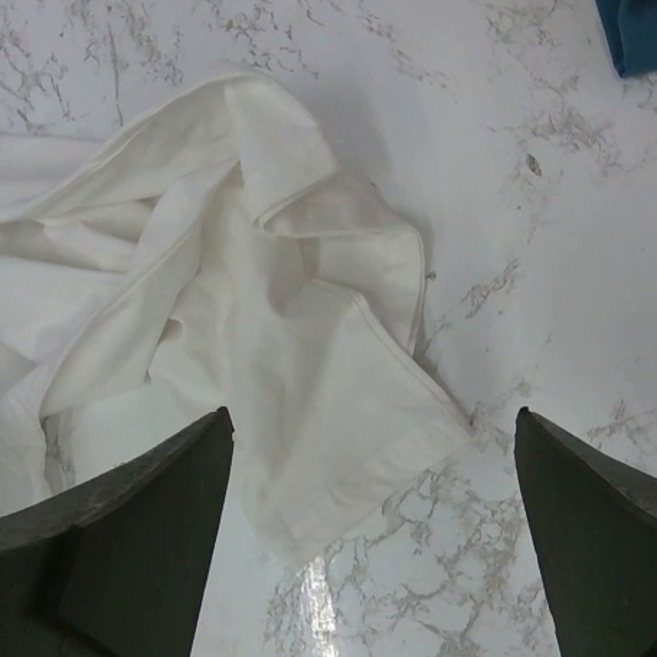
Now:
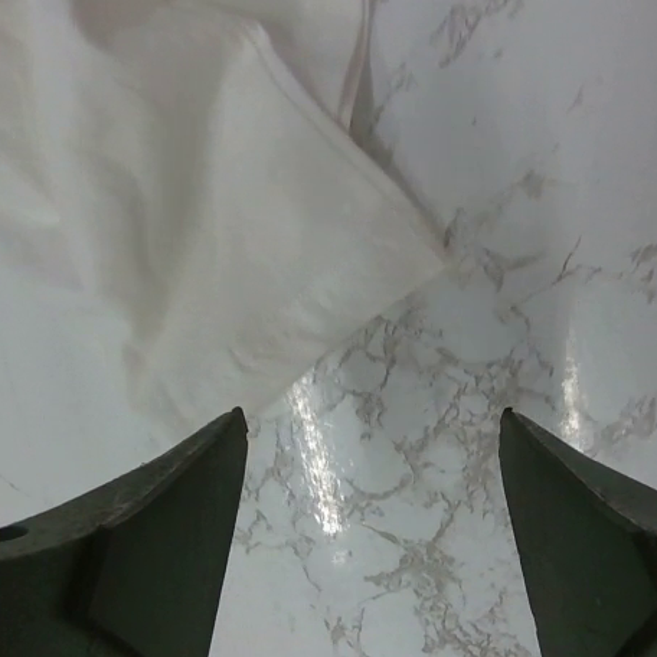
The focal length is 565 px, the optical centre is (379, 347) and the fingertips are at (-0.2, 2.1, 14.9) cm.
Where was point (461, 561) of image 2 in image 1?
[485, 647]
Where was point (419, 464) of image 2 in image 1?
[454, 573]
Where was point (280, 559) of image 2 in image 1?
[352, 647]
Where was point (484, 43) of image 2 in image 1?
[492, 306]
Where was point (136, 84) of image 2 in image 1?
[294, 330]
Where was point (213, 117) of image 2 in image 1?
[331, 346]
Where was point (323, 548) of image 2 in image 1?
[384, 638]
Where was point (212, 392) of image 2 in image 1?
[315, 518]
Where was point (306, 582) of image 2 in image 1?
out of view
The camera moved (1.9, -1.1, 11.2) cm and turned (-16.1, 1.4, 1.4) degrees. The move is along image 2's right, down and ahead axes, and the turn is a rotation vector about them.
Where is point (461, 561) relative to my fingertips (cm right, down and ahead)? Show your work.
In image 1: (485, 647)
Lens distortion: small
Without the rotation = (485, 647) rotated by (16.1, -1.4, -1.4) degrees = (466, 463)
Shift in y = 463 - 561 = -98 px
Pixels from centre = 463 - 347 = 116 px
Depth = (focal length · move down - pixels from centre · move ahead) / shift = (565 · (-1.1) - 116 · 11.2) / (-98) = (-621.5 - 1299.2) / (-98) = -1920.7 / (-98) = 19.6 cm
Right of the camera = (x - centre x) · depth / focal length = (461 - 379) · 19.6 / 565 = 2.8 cm
Down from the camera = (y - centre y) · depth / focal length = (561 - 347) · 19.6 / 565 = 7.4 cm
Offset = (right, down, depth) - fingertips = (2.8, 7.4, 19.6) - (-0.2, 2.1, 14.9) = (3.0, 5.3, 4.7) cm
Between the fingers? no
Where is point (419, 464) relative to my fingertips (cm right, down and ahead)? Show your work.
In image 1: (454, 573)
Lens distortion: small
Without the rotation = (454, 573) rotated by (16.1, -1.4, -1.4) degrees = (439, 401)
Shift in y = 401 - 464 = -63 px
Pixels from centre = 401 - 347 = 54 px
Depth = (focal length · move down - pixels from centre · move ahead) / shift = (565 · (-1.1) - 54 · 11.2) / (-63) = (-621.5 - 604.8) / (-63) = -1226.3 / (-63) = 19.5 cm
Right of the camera = (x - centre x) · depth / focal length = (419 - 379) · 19.5 / 565 = 1.4 cm
Down from the camera = (y - centre y) · depth / focal length = (464 - 347) · 19.5 / 565 = 4.0 cm
Offset = (right, down, depth) - fingertips = (1.4, 4.0, 19.5) - (-0.2, 2.1, 14.9) = (1.6, 1.9, 4.6) cm
Between the fingers? no
